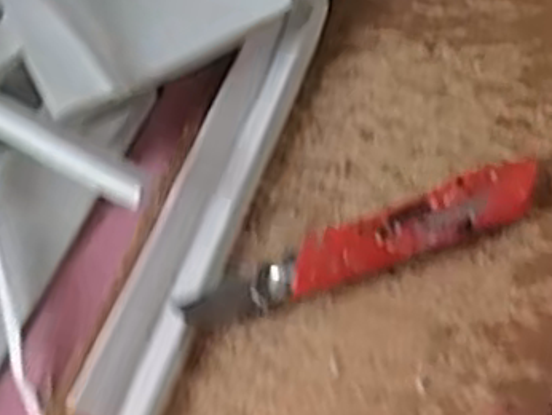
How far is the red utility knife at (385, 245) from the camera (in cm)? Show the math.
Edges: (183, 321), (548, 173)
Real size across the line of sight ~ 19.4 cm
Size in the image = sqrt((548 - 183)**2 + (321 - 173)**2) = 394 px
Focal length ~ 980 px
Distance = focal length * real size / size in the image = 980 * 19.4 / 394 = 48.3 cm
